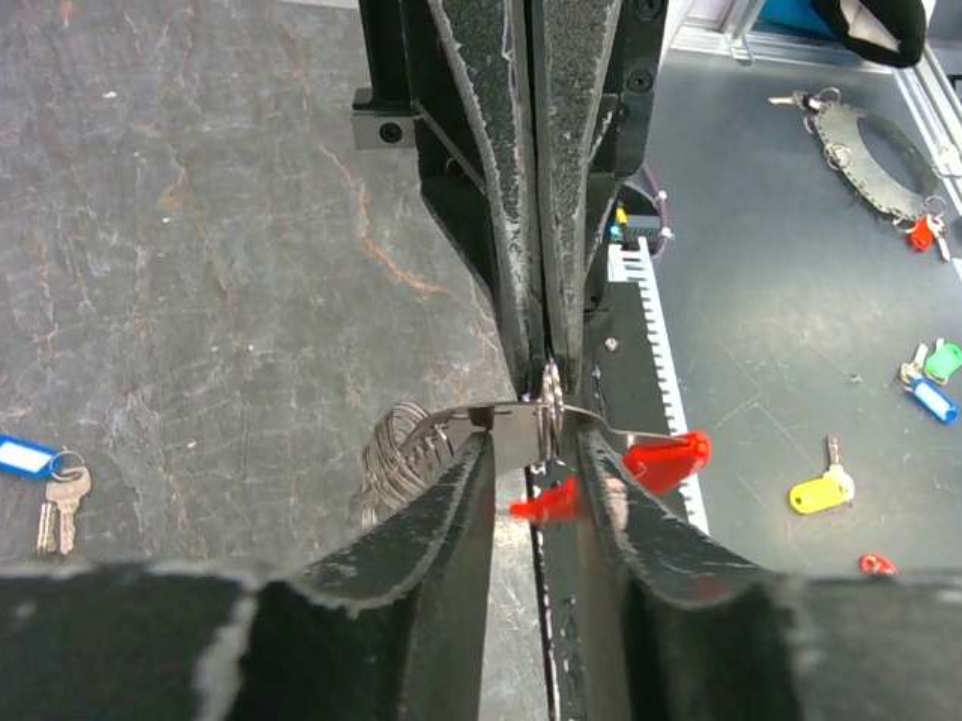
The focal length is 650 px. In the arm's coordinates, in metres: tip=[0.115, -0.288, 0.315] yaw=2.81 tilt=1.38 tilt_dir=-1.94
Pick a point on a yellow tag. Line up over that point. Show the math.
Yellow tag: pixel (819, 494)
Where the gripper would land: (532, 443)
Gap right in the picture ≈ 0.272 m
Gap up in the picture ≈ 0.091 m, after correcting for the viewing angle (in raw pixels, the point is below the landing spot)
Picture right, in the arm's axes = (cos(yaw), sin(yaw)) = (cos(2.81), sin(2.81)) = (-0.946, 0.326)
Picture up, in the arm's axes = (-sin(yaw), cos(yaw)) = (-0.326, -0.946)
Move = gap right × picture right + gap up × picture up = 0.272 × (-0.946, 0.326) + 0.091 × (-0.326, -0.946) = (-0.287, 0.003) m
Goal = tip + move = (0.115, -0.288) + (-0.287, 0.003) = (-0.172, -0.285) m
Length of the move = √((-0.287)² + 0.003²) = 0.287 m
Lined up before moving (within 0.02 m)? 0.287 ≥ 0.02, so no
